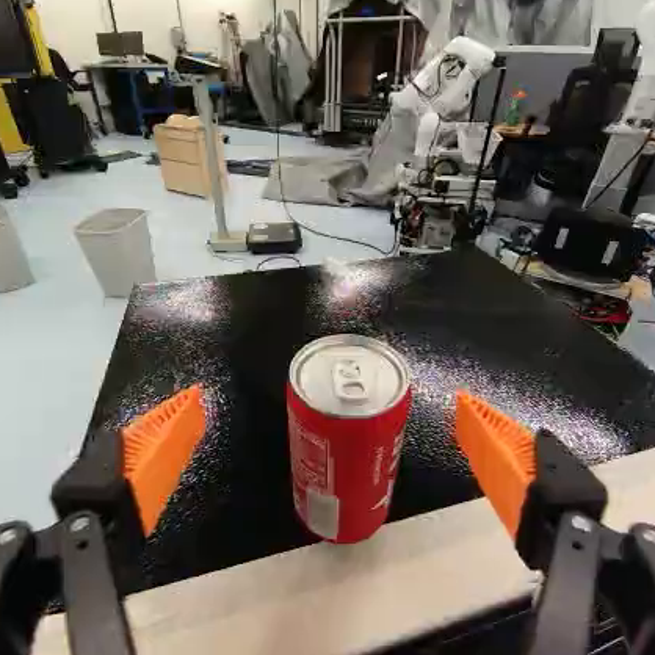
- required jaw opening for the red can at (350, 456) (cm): 5.2
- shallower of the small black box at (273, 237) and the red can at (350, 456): red can
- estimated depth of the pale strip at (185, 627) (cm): 17.6
